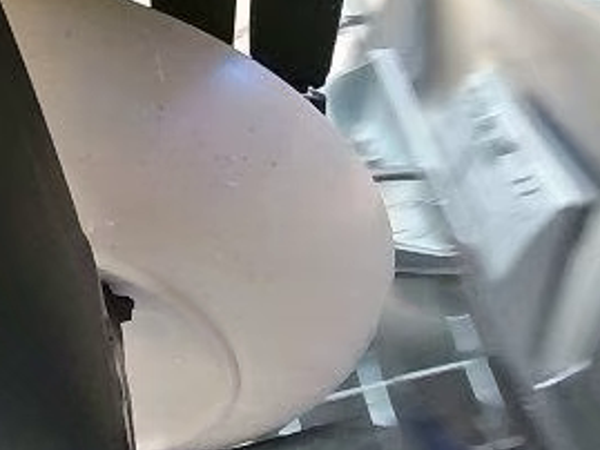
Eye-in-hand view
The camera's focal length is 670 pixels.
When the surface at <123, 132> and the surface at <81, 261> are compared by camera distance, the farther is the surface at <123, 132>.
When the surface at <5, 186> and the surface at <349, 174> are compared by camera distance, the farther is the surface at <349, 174>.
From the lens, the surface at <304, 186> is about 13 centimetres away.
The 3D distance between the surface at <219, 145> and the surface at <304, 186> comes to 2 centimetres.
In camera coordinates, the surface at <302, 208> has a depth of 13 centimetres.
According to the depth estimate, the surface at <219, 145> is 12 centimetres from the camera.
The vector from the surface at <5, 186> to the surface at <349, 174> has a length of 8 centimetres.
